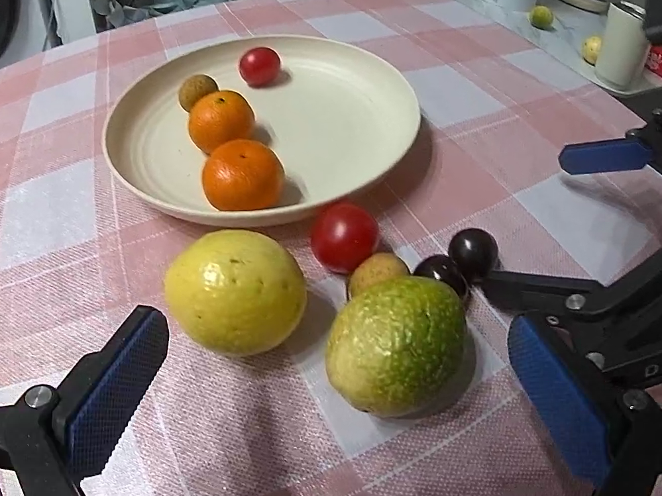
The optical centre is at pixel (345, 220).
Compute the position of the cup relative to the camera in millimeters. Axis convention: x right, y up, z backward.
=> (438, 221, -479)
